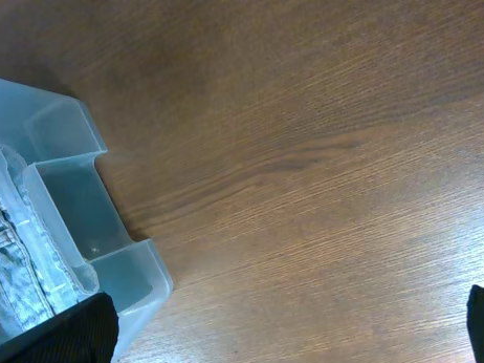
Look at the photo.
The arm brings its fingertips to the container at (6,113) by translating the gripper 25 centimetres left, 0 centimetres up and 24 centimetres forward.
